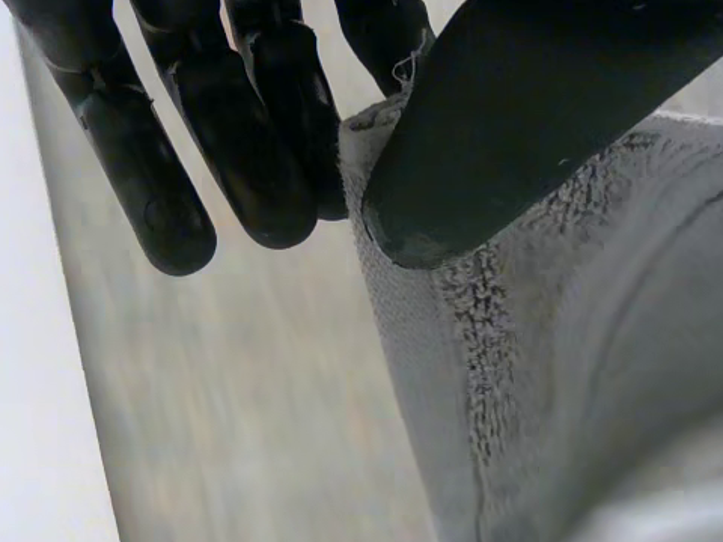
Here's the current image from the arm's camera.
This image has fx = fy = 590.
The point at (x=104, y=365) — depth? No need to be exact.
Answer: 60 cm
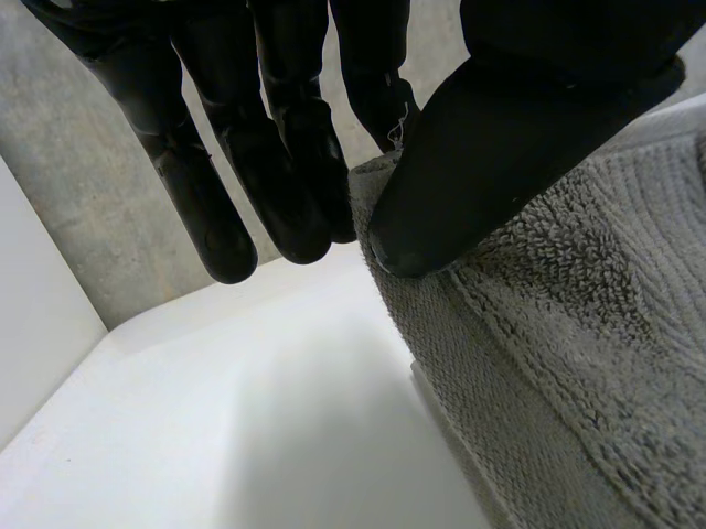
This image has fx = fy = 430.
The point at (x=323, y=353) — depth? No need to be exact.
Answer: 30 cm
